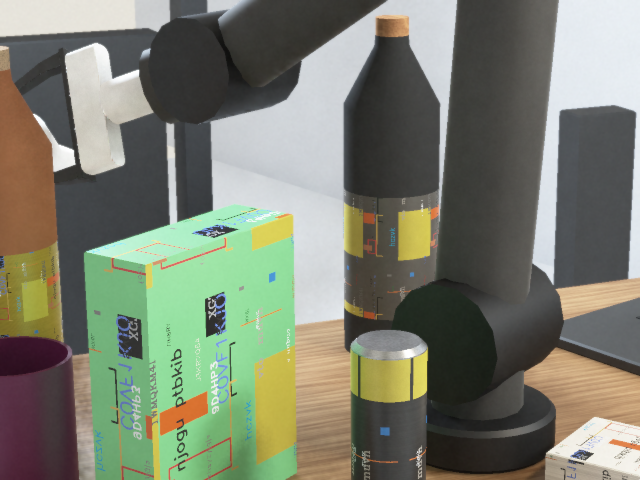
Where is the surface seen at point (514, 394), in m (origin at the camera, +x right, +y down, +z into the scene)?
(0.150, 0.120, 1.159)

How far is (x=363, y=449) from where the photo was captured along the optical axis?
3.394ft

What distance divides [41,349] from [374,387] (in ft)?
0.892

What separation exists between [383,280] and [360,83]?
179 mm

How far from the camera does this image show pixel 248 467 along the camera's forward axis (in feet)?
3.579

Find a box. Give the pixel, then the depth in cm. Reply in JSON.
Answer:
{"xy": [195, 349], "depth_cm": 102.0}

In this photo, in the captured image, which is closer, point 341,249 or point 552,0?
point 552,0

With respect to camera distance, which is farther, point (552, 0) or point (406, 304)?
point (406, 304)

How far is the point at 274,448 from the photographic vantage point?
1114 millimetres

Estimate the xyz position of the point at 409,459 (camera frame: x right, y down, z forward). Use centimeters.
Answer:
(6.2, 15.1, 103.2)

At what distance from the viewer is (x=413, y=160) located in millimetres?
1334

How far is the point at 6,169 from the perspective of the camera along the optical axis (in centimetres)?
115.3

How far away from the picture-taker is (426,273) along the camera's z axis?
4.498ft

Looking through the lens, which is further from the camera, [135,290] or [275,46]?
[275,46]

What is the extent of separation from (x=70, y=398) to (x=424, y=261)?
1.321ft

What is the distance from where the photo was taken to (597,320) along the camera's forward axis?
4.762 feet

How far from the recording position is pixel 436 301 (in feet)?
3.691
